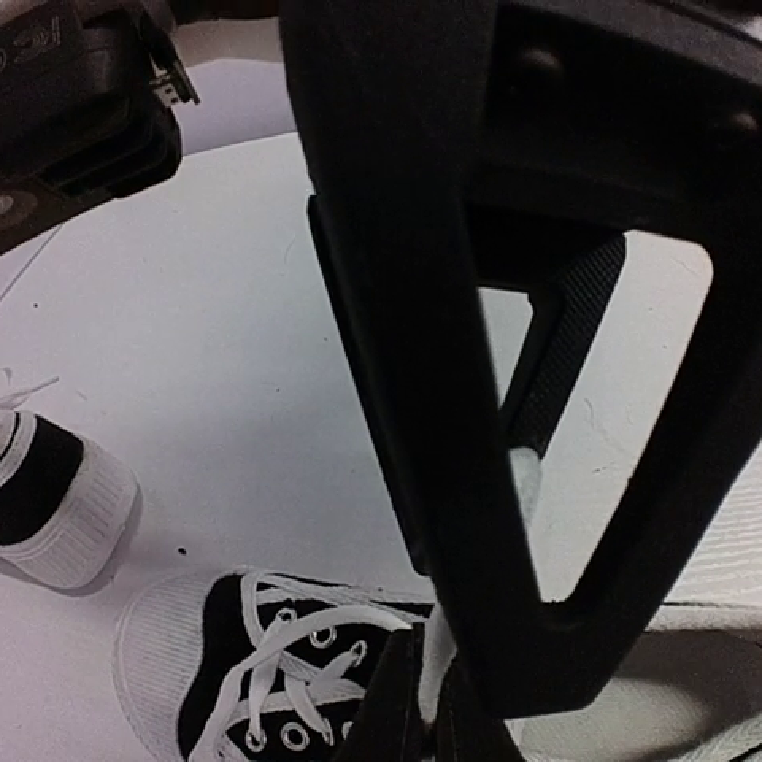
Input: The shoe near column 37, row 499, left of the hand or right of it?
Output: left
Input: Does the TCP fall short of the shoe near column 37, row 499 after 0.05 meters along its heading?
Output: Yep.
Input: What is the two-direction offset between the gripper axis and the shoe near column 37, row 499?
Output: 0.172 meters to the left; 0.043 meters down.
